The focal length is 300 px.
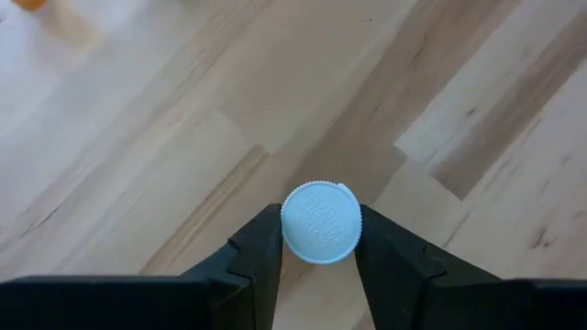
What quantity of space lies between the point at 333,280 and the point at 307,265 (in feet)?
0.047

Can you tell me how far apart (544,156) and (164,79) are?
207mm

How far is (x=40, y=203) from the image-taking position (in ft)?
0.552

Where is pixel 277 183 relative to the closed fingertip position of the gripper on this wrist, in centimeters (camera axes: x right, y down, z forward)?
(-2.0, -1.0, 4.7)

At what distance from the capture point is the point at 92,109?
175 mm

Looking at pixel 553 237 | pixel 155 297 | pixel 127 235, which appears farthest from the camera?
pixel 127 235

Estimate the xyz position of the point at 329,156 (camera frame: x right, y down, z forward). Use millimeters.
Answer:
(18, -6, 156)

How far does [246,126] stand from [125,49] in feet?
0.305

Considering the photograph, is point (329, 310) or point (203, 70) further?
point (203, 70)

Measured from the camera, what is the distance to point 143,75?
6.91 inches

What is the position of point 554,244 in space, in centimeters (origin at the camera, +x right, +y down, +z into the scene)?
(12.2, 3.6, 13.8)

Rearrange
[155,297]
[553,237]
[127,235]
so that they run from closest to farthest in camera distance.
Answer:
[155,297] → [553,237] → [127,235]

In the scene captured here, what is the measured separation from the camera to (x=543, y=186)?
0.468 ft

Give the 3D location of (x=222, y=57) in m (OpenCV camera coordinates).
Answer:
(-0.042, -0.064, 0.172)

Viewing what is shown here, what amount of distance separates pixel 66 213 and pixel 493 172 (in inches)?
9.05

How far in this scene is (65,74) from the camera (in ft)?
0.595

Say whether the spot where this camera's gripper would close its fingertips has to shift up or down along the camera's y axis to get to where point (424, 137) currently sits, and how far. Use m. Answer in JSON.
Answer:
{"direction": "up", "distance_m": 0.034}

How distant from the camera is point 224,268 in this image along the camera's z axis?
6.1 cm

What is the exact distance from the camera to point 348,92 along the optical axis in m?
0.161

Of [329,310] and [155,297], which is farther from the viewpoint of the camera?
[329,310]

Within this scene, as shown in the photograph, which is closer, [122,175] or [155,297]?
[155,297]

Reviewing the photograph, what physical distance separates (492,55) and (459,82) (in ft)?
0.077

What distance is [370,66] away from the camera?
0.162 meters

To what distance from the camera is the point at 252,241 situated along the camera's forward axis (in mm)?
74

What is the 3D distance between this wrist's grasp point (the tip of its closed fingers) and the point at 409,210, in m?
0.060

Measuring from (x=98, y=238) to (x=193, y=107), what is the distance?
8.9 cm

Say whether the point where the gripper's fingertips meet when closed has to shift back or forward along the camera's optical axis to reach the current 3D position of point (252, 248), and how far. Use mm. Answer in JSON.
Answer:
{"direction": "back", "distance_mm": 40}
